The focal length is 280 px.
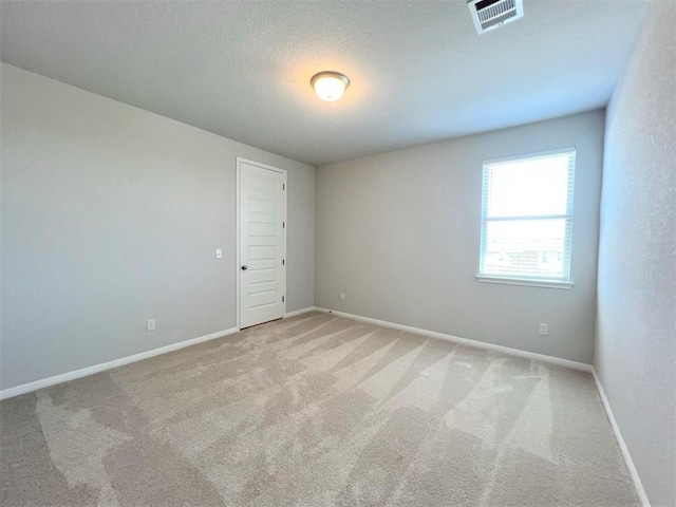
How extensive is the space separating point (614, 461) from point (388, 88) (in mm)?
3022

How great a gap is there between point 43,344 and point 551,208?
505 centimetres

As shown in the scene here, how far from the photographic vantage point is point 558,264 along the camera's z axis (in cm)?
296

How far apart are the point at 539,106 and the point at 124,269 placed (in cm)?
442

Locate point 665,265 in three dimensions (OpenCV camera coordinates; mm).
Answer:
(1490, 55, 1251)

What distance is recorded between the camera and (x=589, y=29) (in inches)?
66.6

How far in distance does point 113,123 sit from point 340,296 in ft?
12.0

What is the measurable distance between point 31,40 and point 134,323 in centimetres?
242

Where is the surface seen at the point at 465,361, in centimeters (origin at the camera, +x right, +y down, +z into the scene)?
(138, 117, 298)

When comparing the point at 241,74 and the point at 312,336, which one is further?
the point at 312,336

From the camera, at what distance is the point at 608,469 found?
5.20 feet

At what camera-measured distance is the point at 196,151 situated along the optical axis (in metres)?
3.35

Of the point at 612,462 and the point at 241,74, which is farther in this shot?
the point at 241,74

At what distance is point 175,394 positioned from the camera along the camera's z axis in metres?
2.29

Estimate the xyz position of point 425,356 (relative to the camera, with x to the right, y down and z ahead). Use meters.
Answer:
(0.98, 1.16, 3.11)

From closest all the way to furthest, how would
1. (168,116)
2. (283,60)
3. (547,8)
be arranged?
(547,8), (283,60), (168,116)

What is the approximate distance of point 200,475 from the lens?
4.94 feet

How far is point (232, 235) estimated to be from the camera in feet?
12.4

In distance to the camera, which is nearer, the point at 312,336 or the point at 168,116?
the point at 168,116

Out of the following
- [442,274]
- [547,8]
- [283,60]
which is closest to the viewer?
[547,8]

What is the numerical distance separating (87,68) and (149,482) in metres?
2.94

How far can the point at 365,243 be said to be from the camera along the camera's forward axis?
14.5 ft

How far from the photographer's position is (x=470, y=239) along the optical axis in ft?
11.3
